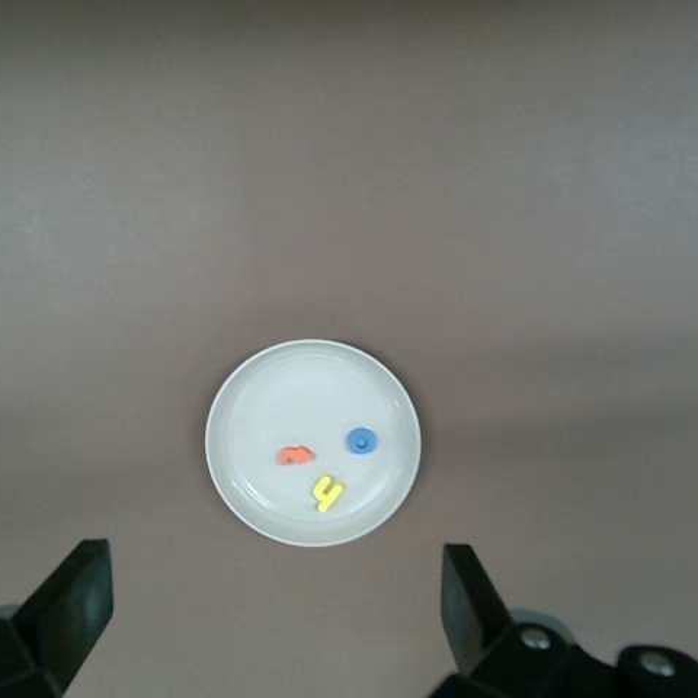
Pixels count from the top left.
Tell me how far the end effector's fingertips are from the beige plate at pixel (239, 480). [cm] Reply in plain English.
Measured from the fingertips, the beige plate at pixel (239, 480) is 39 cm away.

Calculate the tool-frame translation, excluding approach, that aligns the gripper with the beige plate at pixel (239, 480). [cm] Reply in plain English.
The alignment correction needed for the beige plate at pixel (239, 480) in the end effector's frame is 6 cm left and 11 cm down.

